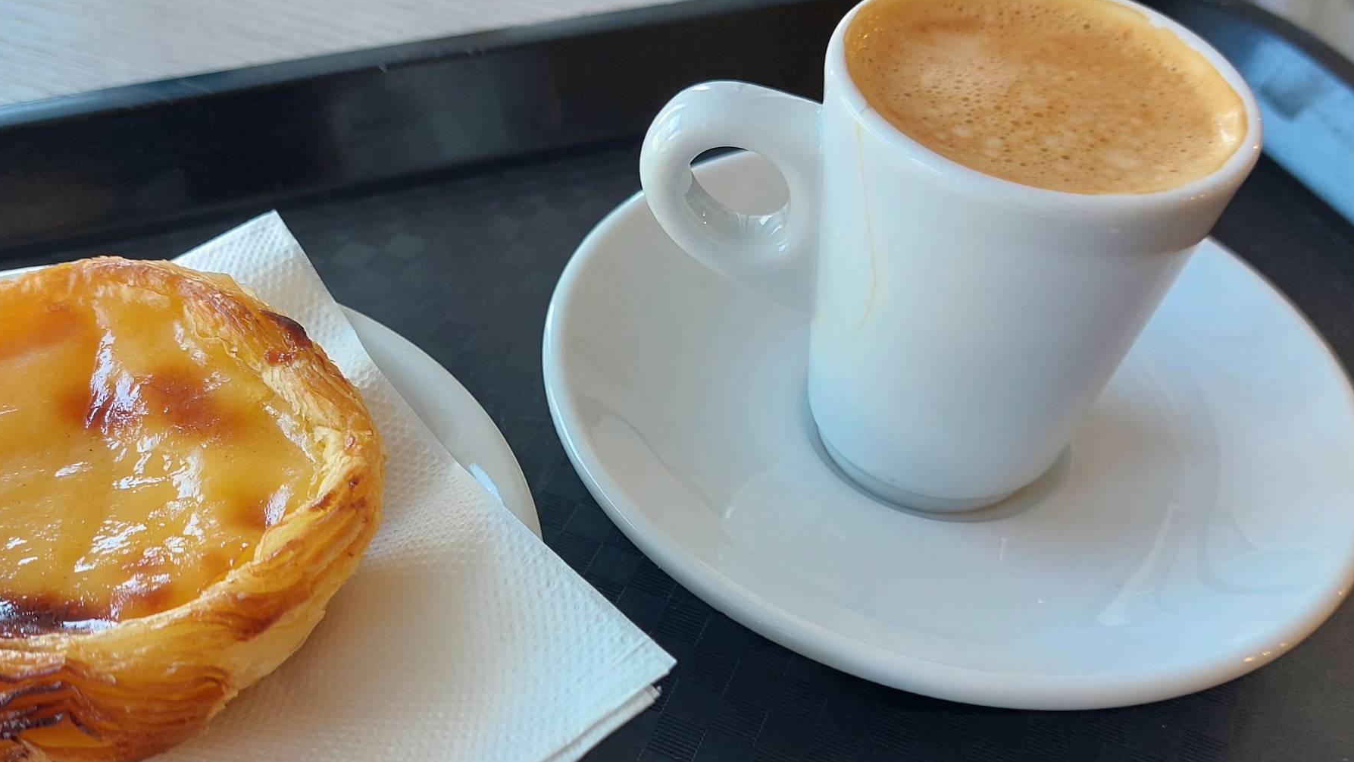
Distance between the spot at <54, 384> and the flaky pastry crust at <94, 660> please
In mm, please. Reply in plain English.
Measured in 3D, the distance from the spot at <54, 384> to the flaky pastry crust at <94, 660> is 51 mm.

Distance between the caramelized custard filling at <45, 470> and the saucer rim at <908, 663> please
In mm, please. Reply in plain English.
Measured in 3D, the distance from the caramelized custard filling at <45, 470> to the saucer rim at <908, 663> is 115 mm.

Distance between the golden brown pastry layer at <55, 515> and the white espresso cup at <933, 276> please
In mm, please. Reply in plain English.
Measured in 3D, the distance from the golden brown pastry layer at <55, 515> to the white espresso cup at <933, 276> is 121 mm.

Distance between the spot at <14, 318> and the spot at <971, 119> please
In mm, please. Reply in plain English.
Measured in 3D, the distance from the spot at <14, 318> to the spot at <971, 119> is 136 mm.

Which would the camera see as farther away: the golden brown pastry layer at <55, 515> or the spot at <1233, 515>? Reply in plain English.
Ranking the golden brown pastry layer at <55, 515> and the spot at <1233, 515> by depth, the farther comes out as the spot at <1233, 515>.

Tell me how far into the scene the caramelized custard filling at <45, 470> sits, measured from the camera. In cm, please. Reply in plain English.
The caramelized custard filling at <45, 470> lies at roughly 23.1 cm from the camera.

